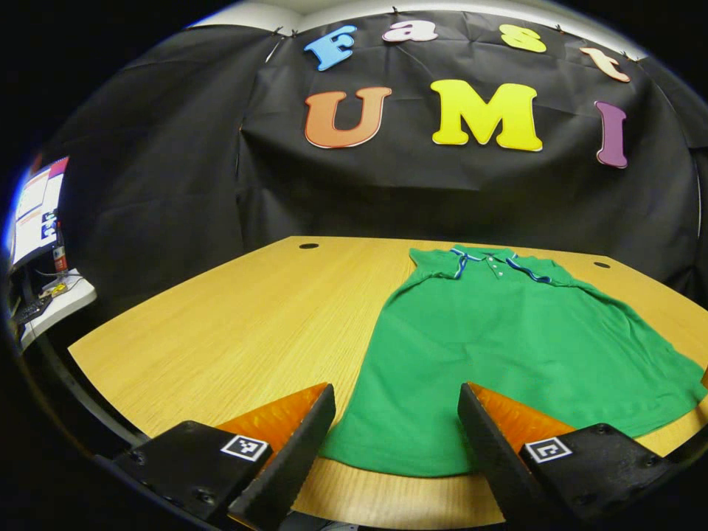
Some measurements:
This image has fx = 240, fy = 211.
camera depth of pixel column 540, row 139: 427mm
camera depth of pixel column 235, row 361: 220mm
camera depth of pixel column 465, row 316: 276mm
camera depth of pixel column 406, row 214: 682mm
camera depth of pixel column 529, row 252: 515mm
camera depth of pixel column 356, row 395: 177mm
